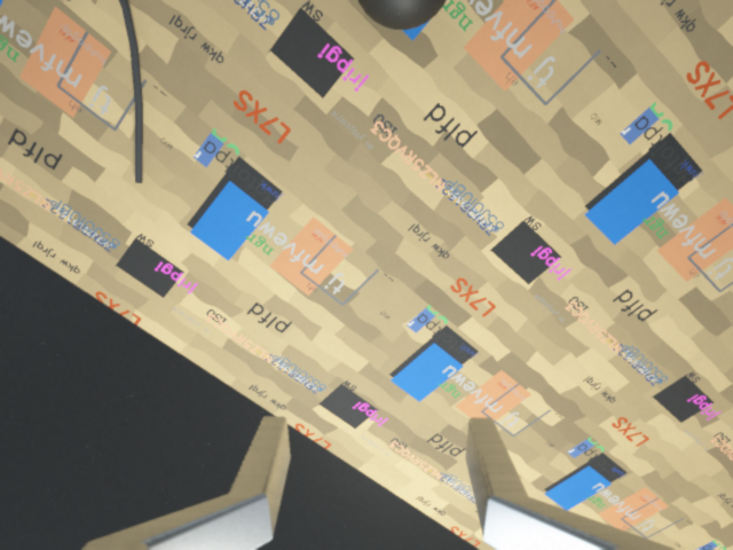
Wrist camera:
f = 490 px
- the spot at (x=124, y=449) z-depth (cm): 163.8
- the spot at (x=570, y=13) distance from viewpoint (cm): 34.4
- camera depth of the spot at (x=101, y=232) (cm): 43.4
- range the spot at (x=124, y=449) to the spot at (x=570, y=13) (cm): 177.6
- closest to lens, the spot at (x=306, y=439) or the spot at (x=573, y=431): spot at (x=573, y=431)
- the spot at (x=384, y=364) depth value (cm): 48.8
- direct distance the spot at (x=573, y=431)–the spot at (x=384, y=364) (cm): 21.6
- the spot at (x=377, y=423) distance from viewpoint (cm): 52.4
